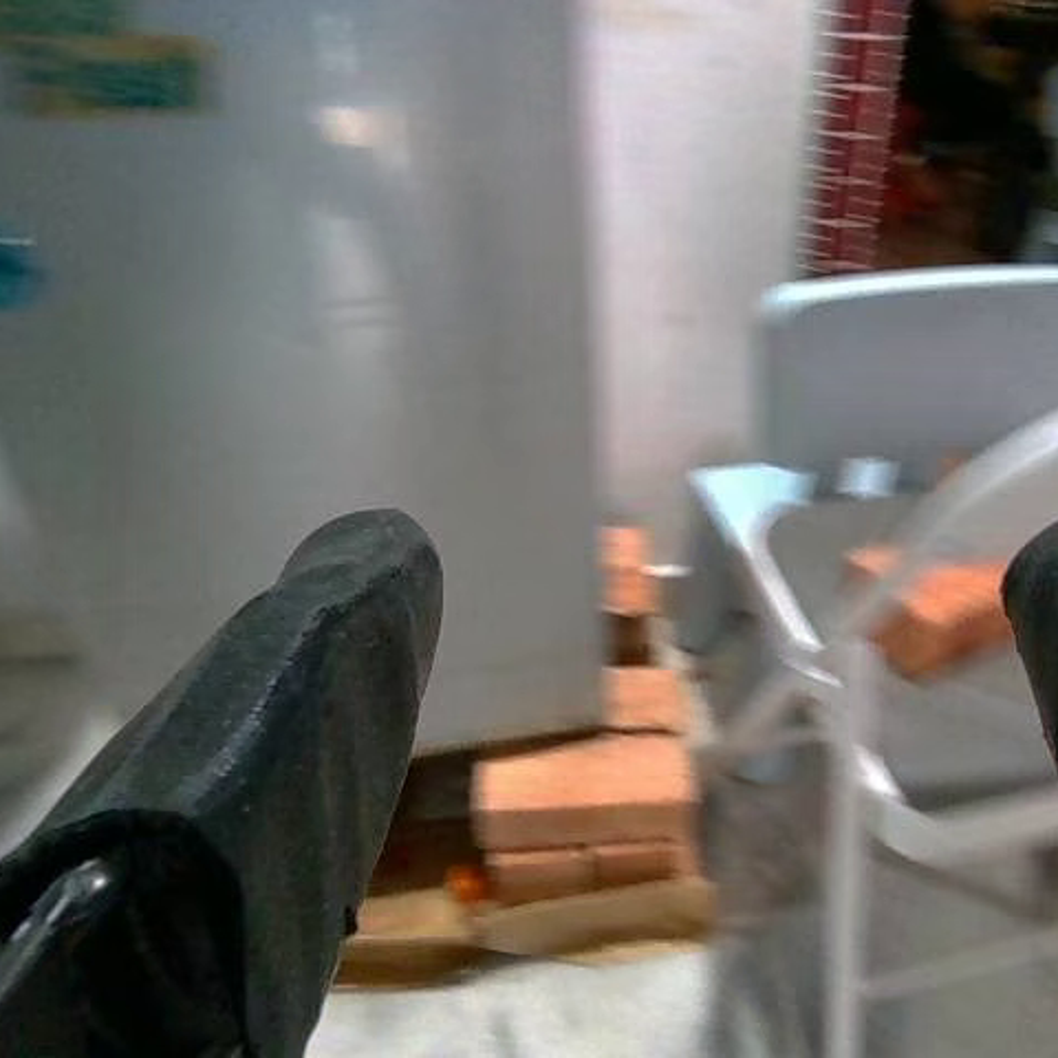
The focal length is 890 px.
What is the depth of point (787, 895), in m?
0.908
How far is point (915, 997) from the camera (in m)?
0.823
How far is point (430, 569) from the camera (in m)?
0.100
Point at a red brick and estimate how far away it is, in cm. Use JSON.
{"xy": [613, 787], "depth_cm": 81.6}
